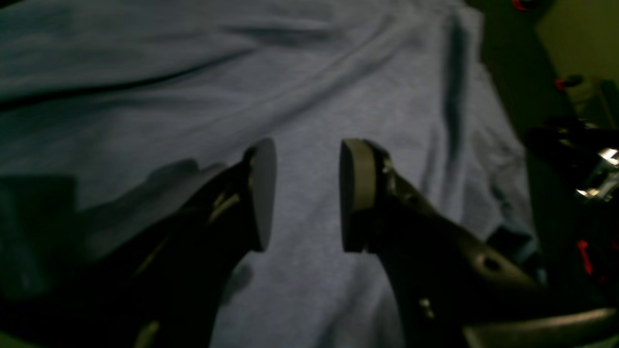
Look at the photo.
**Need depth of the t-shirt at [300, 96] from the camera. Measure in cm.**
25

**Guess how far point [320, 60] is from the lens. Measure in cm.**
28

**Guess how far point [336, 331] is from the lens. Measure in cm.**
19

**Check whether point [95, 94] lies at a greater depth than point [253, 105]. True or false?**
false

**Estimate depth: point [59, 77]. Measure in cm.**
17

